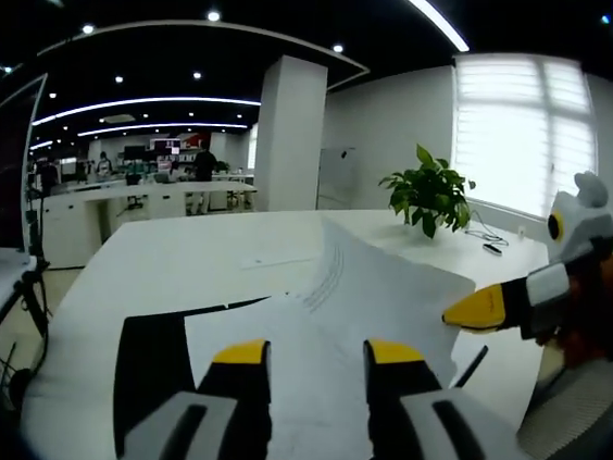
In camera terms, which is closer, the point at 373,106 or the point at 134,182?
the point at 373,106

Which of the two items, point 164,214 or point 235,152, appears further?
point 235,152

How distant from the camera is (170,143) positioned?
408.4 cm

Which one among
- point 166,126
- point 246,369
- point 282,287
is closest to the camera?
point 246,369

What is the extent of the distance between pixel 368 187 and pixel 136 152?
17.094 feet

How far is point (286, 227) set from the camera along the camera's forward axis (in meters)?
0.88

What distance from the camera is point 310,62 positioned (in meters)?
2.60

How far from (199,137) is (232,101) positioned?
7.907 feet

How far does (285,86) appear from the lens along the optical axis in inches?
100.44

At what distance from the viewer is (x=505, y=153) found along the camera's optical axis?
5.107 ft

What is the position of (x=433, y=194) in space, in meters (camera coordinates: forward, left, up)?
(0.776, -0.483, 0.141)

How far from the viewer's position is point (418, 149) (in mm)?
885

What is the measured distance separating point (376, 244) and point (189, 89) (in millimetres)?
5213

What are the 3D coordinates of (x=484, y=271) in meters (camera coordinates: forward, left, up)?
(0.544, -0.549, -0.125)

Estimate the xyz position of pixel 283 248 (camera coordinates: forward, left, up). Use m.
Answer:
(0.645, 0.066, -0.052)

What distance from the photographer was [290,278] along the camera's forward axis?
47.2 centimetres

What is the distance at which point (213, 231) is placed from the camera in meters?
0.77

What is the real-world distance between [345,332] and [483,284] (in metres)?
0.45

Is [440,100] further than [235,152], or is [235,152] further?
[235,152]

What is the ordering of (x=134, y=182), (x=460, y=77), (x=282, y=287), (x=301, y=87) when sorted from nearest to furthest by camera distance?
(x=282, y=287)
(x=460, y=77)
(x=301, y=87)
(x=134, y=182)

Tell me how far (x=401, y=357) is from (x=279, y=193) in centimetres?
293.3

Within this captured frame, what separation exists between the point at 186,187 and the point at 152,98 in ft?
10.26

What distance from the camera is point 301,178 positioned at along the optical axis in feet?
10.04
